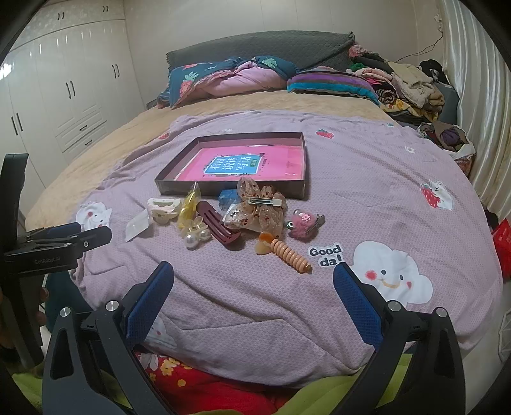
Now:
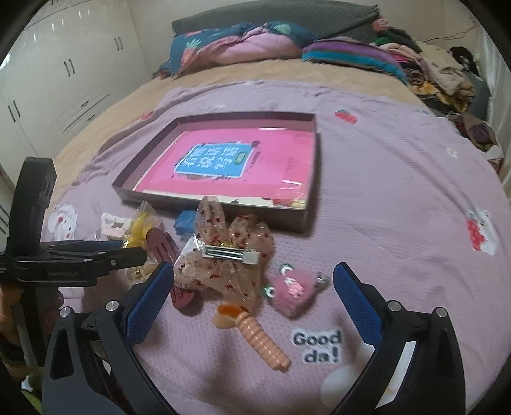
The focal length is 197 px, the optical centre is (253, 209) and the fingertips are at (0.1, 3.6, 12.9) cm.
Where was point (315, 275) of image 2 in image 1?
[316, 215]
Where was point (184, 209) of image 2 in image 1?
[223, 189]
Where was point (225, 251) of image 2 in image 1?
[261, 200]
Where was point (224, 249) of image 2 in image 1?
[261, 199]
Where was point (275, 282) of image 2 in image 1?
[292, 219]
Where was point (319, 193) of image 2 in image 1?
[310, 178]
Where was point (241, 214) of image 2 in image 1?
[266, 185]
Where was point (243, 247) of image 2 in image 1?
[272, 198]
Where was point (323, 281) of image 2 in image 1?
[321, 218]
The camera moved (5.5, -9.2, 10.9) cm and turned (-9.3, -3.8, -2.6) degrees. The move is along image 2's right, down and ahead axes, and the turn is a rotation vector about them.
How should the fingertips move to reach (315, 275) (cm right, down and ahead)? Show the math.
Same point in image 1: (316, 215)
Lens distortion: small
Corrected for the turn = (316, 215) rotated by (9.3, 3.8, 2.6) degrees = (332, 186)
Disparity in y = 186 - 275 = -89 px
Pixels from centre = 186 - 209 = -23 px
Depth = (focal length * move down - pixels from centre * move ahead) / disparity = (197 * (-9.2) - (-23) * 10.9) / (-89) = (-1812.4 - (-250.7)) / (-89) = -1561.7 / (-89) = 17.5 cm
Right of the camera: about 5.9 cm
Down from the camera: about 6.4 cm
From the fingertips = (right, down, depth) - fingertips = (5.9, 6.4, 17.5) - (0.1, 3.6, 12.9) = (5.8, 2.8, 4.6) cm
Between the fingers? no
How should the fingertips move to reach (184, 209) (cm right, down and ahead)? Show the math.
Same point in image 1: (223, 189)
Lens distortion: small
Corrected for the turn = (223, 189) rotated by (9.3, 3.8, 2.6) degrees = (237, 155)
Disparity in y = 155 - 209 = -54 px
Pixels from centre = 155 - 209 = -54 px
Depth = (focal length * move down - pixels from centre * move ahead) / disparity = (197 * (-9.2) - (-54) * 10.9) / (-54) = (-1812.4 - (-588.6)) / (-54) = -1223.8 / (-54) = 22.7 cm
Right of the camera: about -8.3 cm
Down from the camera: about -0.1 cm
From the fingertips = (right, down, depth) - fingertips = (-8.3, -0.1, 22.7) - (0.1, 3.6, 12.9) = (-8.4, -3.7, 9.8) cm
Between the fingers? no
